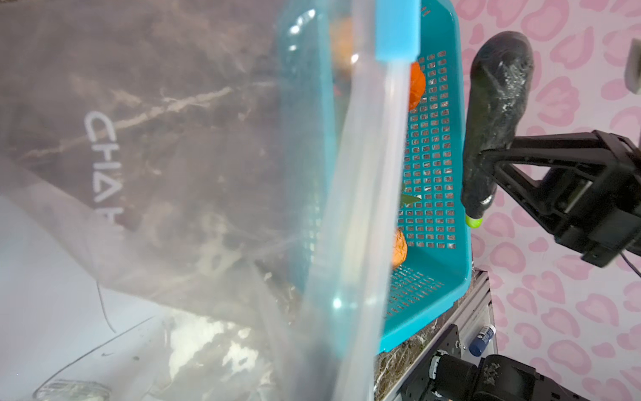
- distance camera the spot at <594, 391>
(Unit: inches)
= 25.4
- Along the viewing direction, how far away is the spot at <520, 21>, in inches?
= 23.2
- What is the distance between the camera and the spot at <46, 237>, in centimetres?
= 17.7
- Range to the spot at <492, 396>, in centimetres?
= 7.9
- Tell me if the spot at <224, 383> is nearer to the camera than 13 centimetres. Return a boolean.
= False
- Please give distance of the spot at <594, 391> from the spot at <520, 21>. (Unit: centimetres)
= 75.3
